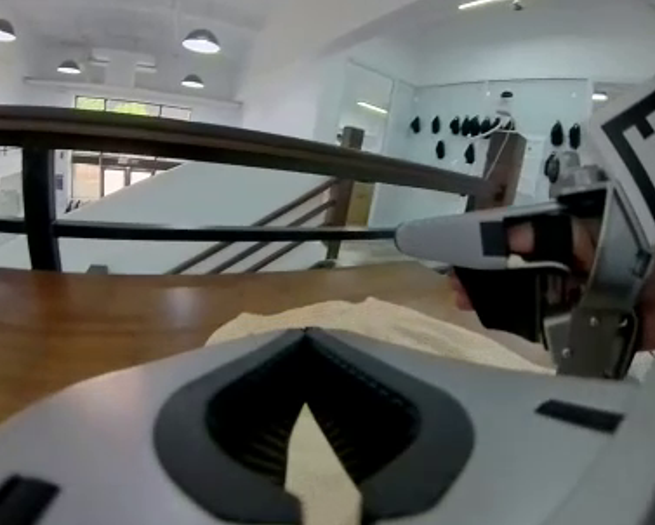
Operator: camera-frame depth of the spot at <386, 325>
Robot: Roughly 0.43 meters
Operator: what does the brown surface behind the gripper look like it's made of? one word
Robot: wood
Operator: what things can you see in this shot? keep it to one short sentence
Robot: a gripper, a cream cloth on a brown surface, a dark railing, hanging lamps, and some dark objects on a far wall.
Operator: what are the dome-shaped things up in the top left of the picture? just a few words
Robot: hanging ceiling lamps
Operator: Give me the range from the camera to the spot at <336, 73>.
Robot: Roughly 2.71 meters
